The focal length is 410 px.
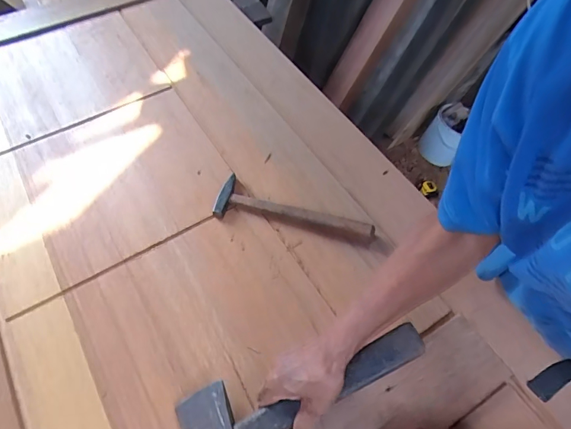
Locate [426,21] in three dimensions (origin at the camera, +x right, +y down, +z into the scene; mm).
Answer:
(452, -618, 1298)

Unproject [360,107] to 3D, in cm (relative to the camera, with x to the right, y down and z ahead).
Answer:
(27.0, -38.8, 146.7)

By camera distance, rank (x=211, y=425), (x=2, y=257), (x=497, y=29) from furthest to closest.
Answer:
(x=497, y=29)
(x=2, y=257)
(x=211, y=425)

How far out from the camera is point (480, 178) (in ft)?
1.23

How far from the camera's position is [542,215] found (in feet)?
1.07

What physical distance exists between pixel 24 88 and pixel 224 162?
47.6 cm

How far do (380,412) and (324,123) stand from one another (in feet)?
1.77

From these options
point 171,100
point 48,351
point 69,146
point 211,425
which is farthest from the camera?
point 171,100

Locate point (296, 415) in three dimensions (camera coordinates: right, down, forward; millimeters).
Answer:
(13, 240, 489)

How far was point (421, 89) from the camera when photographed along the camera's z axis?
5.118 feet

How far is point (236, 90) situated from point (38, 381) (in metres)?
0.66

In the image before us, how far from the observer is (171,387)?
0.58 m

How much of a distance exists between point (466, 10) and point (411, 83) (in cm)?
28.2

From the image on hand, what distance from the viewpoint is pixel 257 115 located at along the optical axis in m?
0.89

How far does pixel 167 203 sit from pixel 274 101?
0.37 metres

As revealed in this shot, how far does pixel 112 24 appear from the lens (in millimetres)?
960

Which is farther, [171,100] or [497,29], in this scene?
[497,29]

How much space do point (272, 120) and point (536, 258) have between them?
2.035 feet

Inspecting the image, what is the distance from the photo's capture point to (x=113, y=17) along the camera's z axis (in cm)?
98.4

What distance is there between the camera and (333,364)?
47.0 cm

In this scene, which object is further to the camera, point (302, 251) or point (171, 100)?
point (171, 100)

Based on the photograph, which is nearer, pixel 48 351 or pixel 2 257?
pixel 48 351

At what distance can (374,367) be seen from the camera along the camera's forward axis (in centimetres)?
50.4
